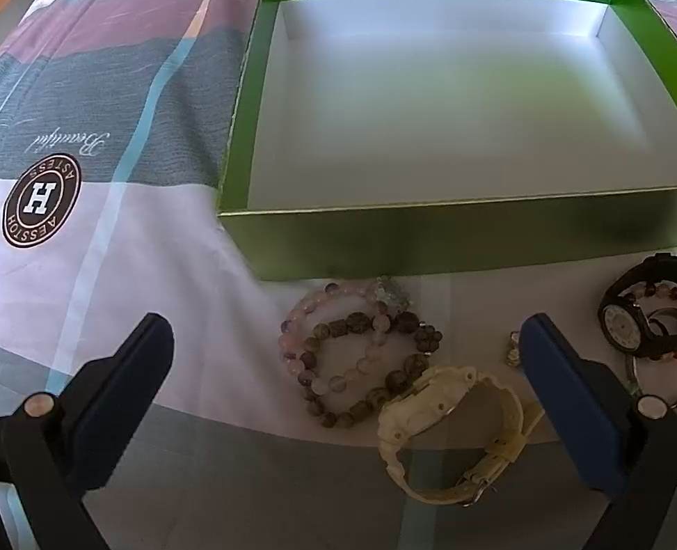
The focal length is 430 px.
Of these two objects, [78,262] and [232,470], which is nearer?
[232,470]

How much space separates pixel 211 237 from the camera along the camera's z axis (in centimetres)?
24.1

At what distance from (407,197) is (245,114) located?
0.337 ft

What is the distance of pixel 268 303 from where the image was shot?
225mm

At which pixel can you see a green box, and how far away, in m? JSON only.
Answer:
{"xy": [483, 232], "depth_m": 0.178}

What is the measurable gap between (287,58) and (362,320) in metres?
0.206

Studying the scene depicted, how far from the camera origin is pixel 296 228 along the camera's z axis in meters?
0.172

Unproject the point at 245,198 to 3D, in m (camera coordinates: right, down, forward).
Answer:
(-0.045, -0.036, 0.198)

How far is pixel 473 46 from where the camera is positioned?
0.930 feet

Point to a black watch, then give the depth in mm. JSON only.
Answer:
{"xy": [657, 310], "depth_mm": 199}

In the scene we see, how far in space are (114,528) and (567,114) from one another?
0.384 metres

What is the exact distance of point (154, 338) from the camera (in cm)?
10.0

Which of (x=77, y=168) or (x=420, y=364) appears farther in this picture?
(x=77, y=168)

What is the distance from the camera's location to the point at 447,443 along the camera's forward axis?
19.1 centimetres

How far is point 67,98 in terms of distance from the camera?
1.001 ft

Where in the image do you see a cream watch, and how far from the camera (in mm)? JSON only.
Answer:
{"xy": [449, 432], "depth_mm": 193}

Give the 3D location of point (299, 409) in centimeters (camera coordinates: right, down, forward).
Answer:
(-1.9, 6.7, 20.3)

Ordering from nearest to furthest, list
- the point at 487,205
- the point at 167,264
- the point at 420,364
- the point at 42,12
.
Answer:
the point at 487,205
the point at 420,364
the point at 167,264
the point at 42,12

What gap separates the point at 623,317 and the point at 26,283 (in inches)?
14.30

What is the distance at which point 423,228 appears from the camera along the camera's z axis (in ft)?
0.564
